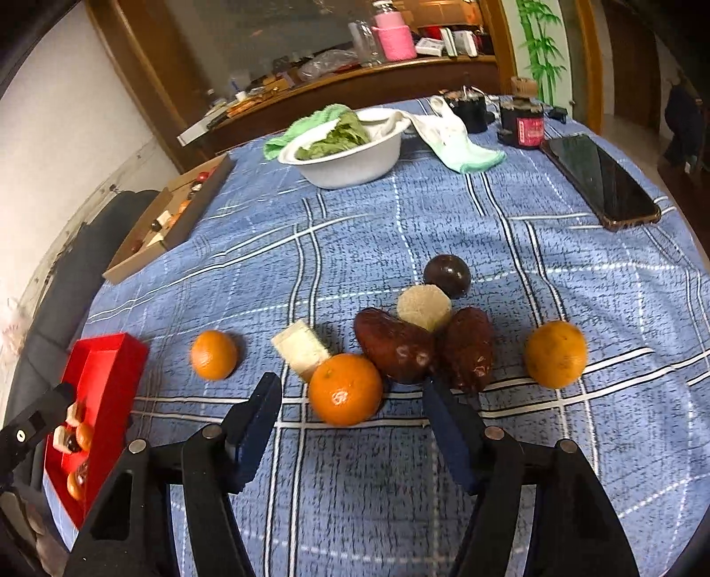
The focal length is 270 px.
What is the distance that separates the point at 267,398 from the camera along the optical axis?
0.09 meters

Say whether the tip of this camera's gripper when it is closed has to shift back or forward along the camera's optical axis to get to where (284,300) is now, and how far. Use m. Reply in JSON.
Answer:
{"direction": "forward", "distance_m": 0.069}

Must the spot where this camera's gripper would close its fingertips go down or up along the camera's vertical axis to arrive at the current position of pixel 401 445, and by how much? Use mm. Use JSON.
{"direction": "down", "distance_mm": 31}

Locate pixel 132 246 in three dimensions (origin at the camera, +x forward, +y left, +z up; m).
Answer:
(0.413, 0.446, 0.122)

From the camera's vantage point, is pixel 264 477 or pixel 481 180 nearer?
pixel 264 477

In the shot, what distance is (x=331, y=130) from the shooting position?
0.866 ft

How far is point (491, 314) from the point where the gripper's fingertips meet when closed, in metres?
0.09

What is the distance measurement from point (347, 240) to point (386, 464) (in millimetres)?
158

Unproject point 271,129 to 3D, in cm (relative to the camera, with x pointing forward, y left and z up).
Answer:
(71.2, 25.4, 56.5)

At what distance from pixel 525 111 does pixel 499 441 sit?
326 millimetres

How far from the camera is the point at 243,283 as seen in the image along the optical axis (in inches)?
9.05

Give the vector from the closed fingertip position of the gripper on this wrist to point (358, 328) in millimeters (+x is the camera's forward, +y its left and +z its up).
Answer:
(12, -3, 25)

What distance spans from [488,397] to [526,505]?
60mm

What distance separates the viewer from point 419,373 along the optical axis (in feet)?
0.39

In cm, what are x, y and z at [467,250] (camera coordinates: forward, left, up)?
(16.6, -7.7, 3.7)

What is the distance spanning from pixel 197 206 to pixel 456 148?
1.272ft

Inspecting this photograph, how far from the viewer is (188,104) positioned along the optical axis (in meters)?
0.79

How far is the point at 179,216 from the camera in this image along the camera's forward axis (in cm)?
33.6

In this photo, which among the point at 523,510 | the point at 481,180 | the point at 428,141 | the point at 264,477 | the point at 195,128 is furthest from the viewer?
the point at 195,128

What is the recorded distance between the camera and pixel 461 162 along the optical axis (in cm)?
22.1

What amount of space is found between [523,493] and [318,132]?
1.276 feet

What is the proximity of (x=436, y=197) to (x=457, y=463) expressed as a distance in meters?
0.21

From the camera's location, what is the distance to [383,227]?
18.9 cm

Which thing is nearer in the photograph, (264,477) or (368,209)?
(264,477)

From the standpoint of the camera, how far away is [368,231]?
0.20m

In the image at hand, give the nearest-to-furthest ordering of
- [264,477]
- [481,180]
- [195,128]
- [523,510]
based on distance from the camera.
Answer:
[523,510], [264,477], [481,180], [195,128]

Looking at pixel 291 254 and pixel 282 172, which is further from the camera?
pixel 282 172
